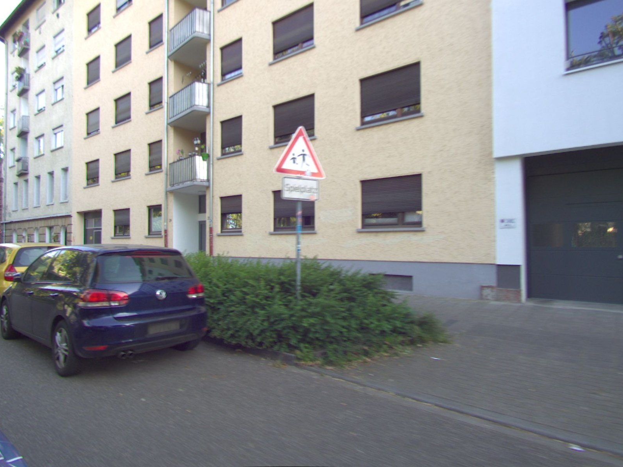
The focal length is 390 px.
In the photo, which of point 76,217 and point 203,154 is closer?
point 203,154

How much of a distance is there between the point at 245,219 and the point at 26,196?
22.8 meters

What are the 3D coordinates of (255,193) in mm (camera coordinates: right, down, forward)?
(-1884, -1283, 12897)

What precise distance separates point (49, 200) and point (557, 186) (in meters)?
26.9

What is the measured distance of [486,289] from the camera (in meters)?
8.67

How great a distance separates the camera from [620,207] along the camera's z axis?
8.14 m

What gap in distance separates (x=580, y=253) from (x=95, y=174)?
21135 mm

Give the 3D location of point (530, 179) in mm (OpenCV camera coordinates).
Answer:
(4887, -1183, 8989)

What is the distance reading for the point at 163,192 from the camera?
16.1 metres

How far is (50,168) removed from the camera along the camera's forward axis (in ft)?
77.7

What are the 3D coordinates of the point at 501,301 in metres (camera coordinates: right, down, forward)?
(4.00, 1.40, 8.44)

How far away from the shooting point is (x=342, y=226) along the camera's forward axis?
10.9 m

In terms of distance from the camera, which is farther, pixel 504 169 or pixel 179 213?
pixel 179 213

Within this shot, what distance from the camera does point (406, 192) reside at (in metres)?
9.92

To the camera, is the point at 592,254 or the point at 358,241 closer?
the point at 592,254

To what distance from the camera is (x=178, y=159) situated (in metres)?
15.7

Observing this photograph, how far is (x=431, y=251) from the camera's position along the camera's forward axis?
9.40m

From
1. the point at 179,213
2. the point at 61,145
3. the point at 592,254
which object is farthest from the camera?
the point at 61,145

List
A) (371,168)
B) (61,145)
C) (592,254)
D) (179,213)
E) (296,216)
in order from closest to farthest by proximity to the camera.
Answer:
1. (592,254)
2. (371,168)
3. (296,216)
4. (179,213)
5. (61,145)

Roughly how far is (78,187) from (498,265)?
21.5 metres

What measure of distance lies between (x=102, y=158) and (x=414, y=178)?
16674 mm

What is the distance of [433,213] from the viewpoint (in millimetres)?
9393

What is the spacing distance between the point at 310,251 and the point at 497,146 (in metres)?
5.52
